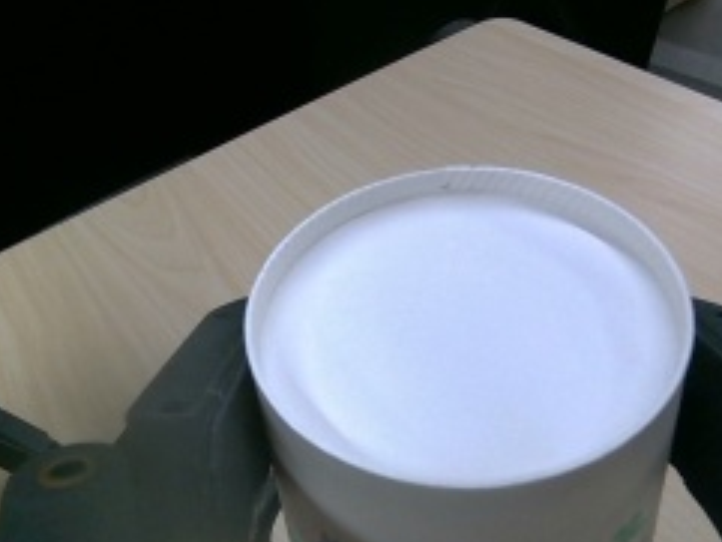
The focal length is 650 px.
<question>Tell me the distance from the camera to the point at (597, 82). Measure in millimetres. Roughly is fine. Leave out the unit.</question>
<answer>472</answer>
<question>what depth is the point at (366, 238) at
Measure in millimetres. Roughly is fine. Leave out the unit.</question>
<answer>91</answer>
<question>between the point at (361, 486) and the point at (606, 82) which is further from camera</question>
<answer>point at (606, 82)</answer>
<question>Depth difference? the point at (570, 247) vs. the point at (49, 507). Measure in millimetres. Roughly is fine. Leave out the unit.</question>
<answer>26</answer>
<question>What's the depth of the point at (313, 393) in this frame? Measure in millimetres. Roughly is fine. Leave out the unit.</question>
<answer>75</answer>
